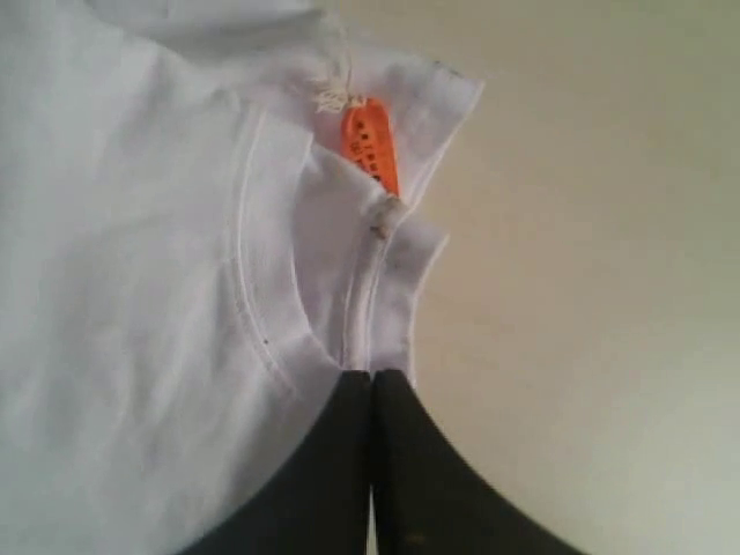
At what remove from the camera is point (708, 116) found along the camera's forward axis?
0.913ft

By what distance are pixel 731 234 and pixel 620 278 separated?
0.07m

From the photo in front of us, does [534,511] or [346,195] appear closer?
[346,195]

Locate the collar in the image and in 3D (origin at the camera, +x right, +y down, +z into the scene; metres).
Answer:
(360, 290), at (-0.003, 0.013, 0.204)

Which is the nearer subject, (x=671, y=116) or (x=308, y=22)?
(x=308, y=22)

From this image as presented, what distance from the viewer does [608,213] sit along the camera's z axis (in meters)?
0.26

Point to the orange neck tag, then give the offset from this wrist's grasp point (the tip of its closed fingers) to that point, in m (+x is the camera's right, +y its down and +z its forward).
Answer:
(372, 141), offset (0.000, -0.077, 0.095)

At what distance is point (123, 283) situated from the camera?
196 millimetres

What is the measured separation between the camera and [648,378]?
0.26 m

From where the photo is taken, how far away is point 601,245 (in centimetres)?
26.0

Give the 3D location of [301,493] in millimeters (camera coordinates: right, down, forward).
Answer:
(-8, 30, 73)

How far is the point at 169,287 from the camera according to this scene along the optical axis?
200 millimetres

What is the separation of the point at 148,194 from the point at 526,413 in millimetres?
174

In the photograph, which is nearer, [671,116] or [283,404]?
[283,404]

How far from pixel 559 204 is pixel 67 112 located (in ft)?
0.65

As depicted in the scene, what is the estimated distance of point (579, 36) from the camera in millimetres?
266

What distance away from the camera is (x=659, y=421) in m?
0.26

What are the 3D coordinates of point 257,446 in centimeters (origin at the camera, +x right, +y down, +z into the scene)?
(-4.0, 6.9, 20.6)

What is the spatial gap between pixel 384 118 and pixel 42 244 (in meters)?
0.12
